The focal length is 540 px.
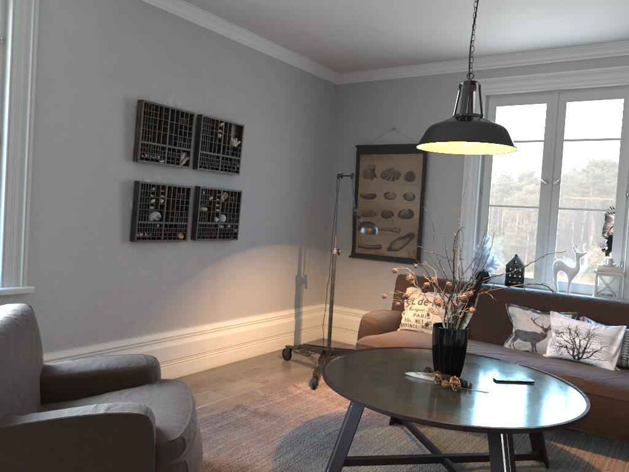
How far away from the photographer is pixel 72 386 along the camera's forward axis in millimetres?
2468

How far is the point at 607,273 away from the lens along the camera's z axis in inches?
160

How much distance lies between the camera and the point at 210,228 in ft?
14.0

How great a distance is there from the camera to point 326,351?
440cm

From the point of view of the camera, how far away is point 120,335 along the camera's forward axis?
3.71 meters

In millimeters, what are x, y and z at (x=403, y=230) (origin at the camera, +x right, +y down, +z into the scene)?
(846, -22, 5193)

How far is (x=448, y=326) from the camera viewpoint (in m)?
2.78

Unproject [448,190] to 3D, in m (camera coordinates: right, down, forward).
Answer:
(1.22, -0.39, 4.98)

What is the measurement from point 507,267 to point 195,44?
10.0 feet

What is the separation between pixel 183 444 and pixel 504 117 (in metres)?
3.89

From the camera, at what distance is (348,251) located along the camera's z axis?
558 centimetres

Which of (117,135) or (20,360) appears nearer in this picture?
(20,360)

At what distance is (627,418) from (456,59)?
10.5 ft

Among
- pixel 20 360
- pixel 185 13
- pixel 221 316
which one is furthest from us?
pixel 221 316

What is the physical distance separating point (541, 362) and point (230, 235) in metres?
2.47

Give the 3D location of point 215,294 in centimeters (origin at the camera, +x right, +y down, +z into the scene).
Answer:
(-81, 51, 443)

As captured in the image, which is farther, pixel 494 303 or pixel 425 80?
pixel 425 80

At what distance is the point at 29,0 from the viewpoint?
3040 millimetres

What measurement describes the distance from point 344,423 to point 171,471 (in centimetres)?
95

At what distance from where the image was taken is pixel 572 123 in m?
4.43

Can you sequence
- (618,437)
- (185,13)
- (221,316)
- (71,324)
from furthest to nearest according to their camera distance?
1. (221,316)
2. (185,13)
3. (71,324)
4. (618,437)

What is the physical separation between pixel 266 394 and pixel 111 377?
55.4 inches

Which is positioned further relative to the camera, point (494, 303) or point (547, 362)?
point (494, 303)
